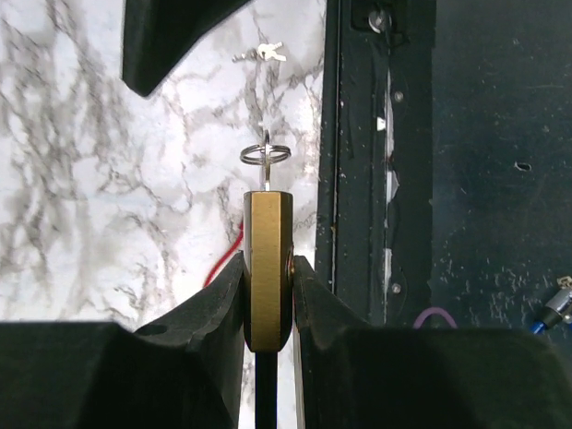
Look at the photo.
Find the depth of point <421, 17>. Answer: About 46.9 cm.
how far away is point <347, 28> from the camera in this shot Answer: I'd estimate 45.2 cm.
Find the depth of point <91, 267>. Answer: Looks like 38.8 cm.
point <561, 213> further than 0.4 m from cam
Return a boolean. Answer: true
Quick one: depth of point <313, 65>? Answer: Roughly 44.3 cm.
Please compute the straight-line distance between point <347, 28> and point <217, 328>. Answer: Approximately 46.0 cm.
